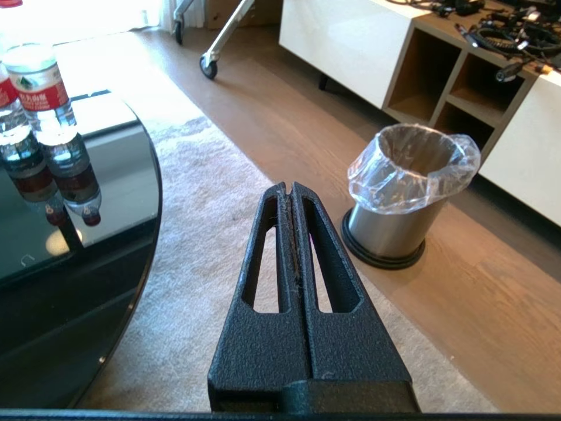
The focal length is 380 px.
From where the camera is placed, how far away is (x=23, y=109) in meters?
0.495

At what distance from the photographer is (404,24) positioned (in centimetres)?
116.7

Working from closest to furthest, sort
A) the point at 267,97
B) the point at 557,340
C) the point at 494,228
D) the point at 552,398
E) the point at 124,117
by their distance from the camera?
the point at 124,117, the point at 552,398, the point at 557,340, the point at 494,228, the point at 267,97

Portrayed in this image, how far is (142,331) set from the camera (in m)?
0.822

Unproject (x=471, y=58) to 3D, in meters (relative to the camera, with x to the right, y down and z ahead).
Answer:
(0.511, -0.408, 1.074)

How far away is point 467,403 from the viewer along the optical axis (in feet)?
2.639

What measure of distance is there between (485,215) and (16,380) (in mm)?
1230

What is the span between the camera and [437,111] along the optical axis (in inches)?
46.66

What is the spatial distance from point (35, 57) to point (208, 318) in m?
0.610

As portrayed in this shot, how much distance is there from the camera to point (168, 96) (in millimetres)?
1492

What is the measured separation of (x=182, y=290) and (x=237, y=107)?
839 mm

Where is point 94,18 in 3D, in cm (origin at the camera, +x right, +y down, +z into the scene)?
(-90.7, -93.6, 183.6)

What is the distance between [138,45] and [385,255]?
1.502 metres

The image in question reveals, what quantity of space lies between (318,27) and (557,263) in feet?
3.572

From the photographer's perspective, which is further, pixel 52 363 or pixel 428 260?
pixel 428 260

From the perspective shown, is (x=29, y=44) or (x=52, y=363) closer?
(x=52, y=363)

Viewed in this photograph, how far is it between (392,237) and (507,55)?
522 mm

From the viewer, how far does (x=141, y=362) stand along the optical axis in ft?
2.553

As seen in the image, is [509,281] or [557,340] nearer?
[557,340]

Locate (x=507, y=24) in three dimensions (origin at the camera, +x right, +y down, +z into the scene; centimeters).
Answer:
(62.4, -51.4, 111.3)

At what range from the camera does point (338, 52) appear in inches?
56.11

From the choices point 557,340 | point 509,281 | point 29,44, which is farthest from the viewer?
point 509,281

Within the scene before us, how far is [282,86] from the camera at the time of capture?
1644 millimetres
